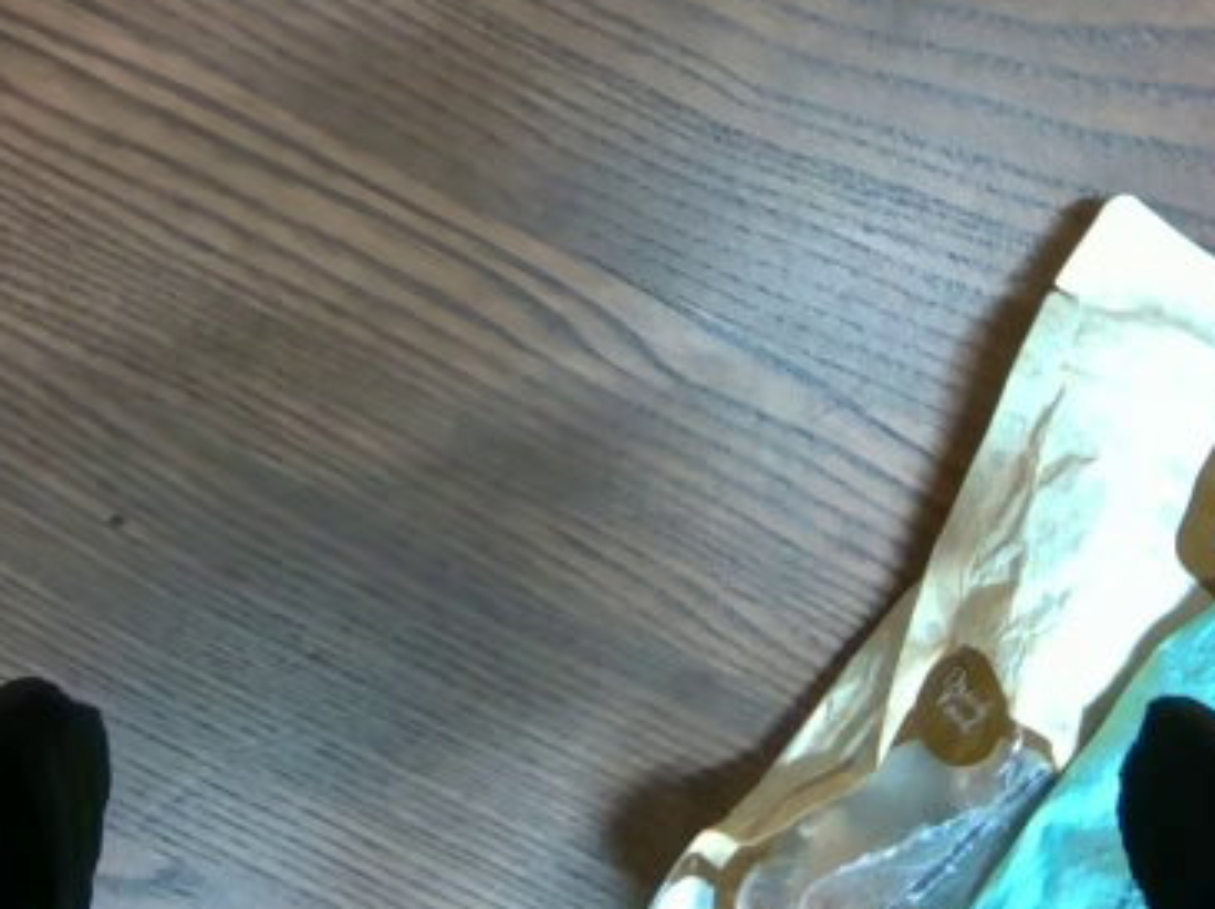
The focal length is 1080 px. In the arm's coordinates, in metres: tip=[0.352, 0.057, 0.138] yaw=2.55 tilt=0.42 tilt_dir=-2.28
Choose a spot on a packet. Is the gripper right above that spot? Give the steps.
Packet: at (1193, 466)
Where the gripper would land: (565, 489)
Gap right in the picture ≈ 0.129 m
Gap up in the picture ≈ 0.009 m
Picture right, in the arm's axes = (cos(yaw), sin(yaw)) = (cos(2.55), sin(2.55)) = (-0.830, 0.558)
Picture up, in the arm's axes = (-sin(yaw), cos(yaw)) = (-0.558, -0.830)
Move = gap right × picture right + gap up × picture up = 0.129 × (-0.830, 0.558) + 0.009 × (-0.558, -0.830) = (-0.112, 0.065) m
Goal = tip + move = (0.352, 0.057) + (-0.112, 0.065) = (0.240, 0.122) m
Distance to move = √((-0.112)² + 0.065²) = 0.129 m
Lined up (within 0.02 m)? 0.129 ≥ 0.02, so no
